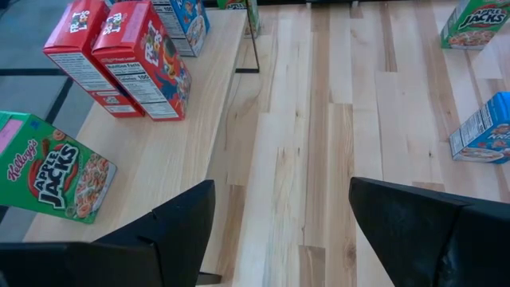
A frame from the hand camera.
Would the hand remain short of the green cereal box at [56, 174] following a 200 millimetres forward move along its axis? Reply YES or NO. NO
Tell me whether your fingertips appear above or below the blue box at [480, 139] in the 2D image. below
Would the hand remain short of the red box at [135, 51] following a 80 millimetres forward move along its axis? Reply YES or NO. YES
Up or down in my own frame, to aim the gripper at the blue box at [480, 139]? down
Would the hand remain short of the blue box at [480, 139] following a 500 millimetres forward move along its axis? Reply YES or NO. NO
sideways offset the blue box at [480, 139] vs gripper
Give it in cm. right: 30.1 centimetres
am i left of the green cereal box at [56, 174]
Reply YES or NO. NO
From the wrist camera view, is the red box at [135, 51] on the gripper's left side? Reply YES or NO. YES
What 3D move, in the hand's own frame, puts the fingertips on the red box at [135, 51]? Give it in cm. left: 12.3 centimetres / up: 5.7 centimetres / forward: 15.5 centimetres
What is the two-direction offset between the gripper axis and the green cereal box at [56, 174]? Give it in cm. left: 19.9 centimetres / down: 5.2 centimetres
